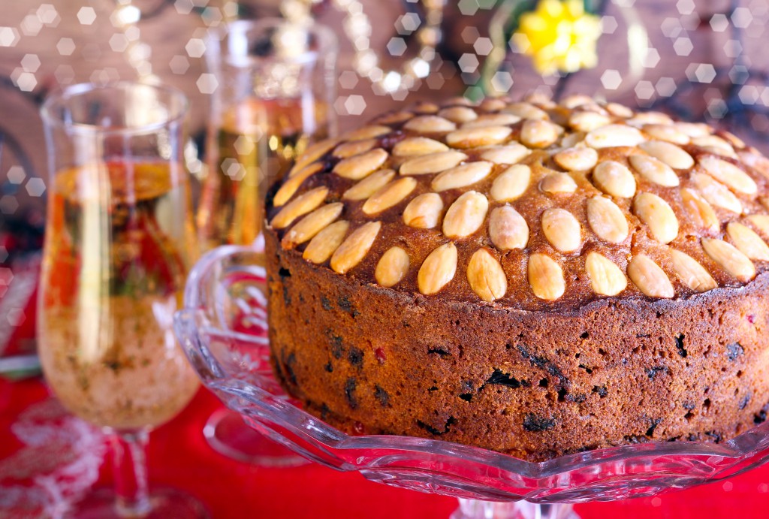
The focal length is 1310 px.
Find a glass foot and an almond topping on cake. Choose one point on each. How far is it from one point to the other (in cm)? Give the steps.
Glass foot: at (246, 442), depth: about 60.6 cm
Almond topping on cake: at (487, 276), depth: about 41.2 cm
Gap in the image plane: about 12.4 cm
Depth gap = 60.6 - 41.2 = 19.4 cm
Total distance = sqrt(gap in the image plane^2 + depth gap^2) = sqrt(12.4^2 + 19.4^2) = 23.0 cm
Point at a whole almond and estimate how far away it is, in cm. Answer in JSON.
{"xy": [432, 163], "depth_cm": 44.5}
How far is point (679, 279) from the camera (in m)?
0.41
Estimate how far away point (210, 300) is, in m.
0.50
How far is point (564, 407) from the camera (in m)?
0.42
